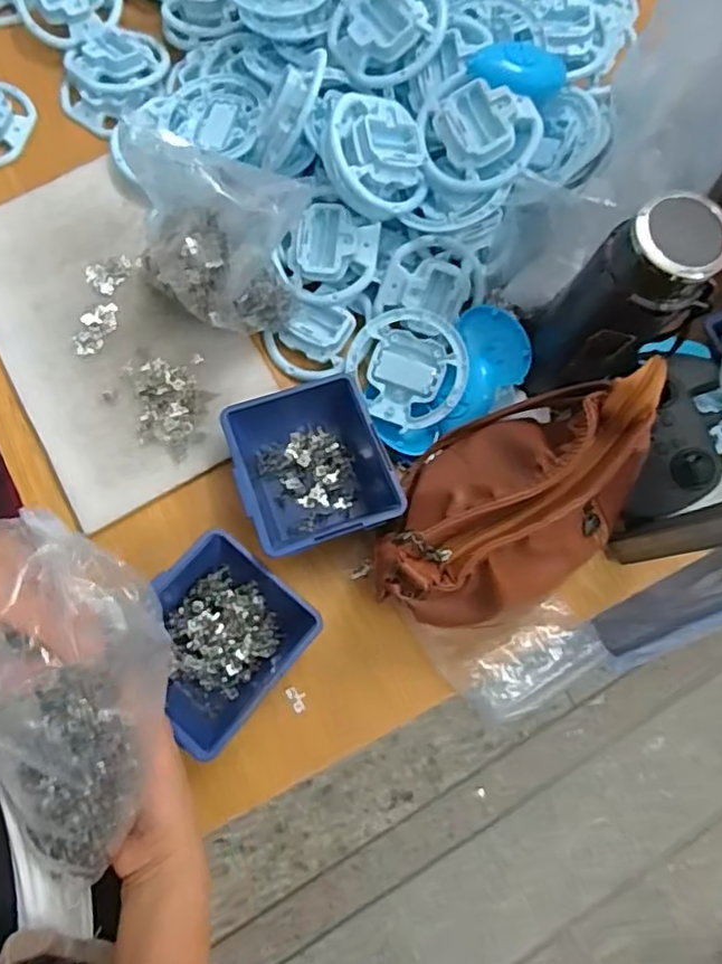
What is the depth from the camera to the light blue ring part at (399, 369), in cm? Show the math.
Opposite edges: (405, 307), (405, 431)
Physical span across the view ≈ 11.1 cm
Span in the image = 431 − 307 = 124 px
Focal length ≈ 660 px
Depth = focal length × physical span ÷ span in the image = 660 × 11.1 ÷ 124 = 59.1 cm
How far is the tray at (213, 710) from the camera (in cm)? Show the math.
Opposite edges: (298, 596), (177, 743)
Physical span across the view ≈ 15.3 cm
Span in the image = √((298 − 177)² + (743 − 596)²) = 190 px
Depth = focal length × physical span ÷ span in the image = 660 × 15.3 ÷ 190 = 53.1 cm
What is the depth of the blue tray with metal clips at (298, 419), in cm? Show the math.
Opposite edges: (286, 388), (335, 538)
Physical span across the view ≈ 13.7 cm
Span in the image = √((335 − 286)² + (538 − 388)²) = 158 px
Depth = focal length × physical span ÷ span in the image = 660 × 13.7 ÷ 158 = 57.2 cm
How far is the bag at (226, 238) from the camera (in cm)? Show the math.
Opposite edges: (123, 121), (284, 320)
Physical span across the view ≈ 23.2 cm
Span in the image = √((284 − 123)² + (320 − 121)²) = 256 px
Depth = focal length × physical span ÷ span in the image = 660 × 23.2 ÷ 256 = 59.8 cm
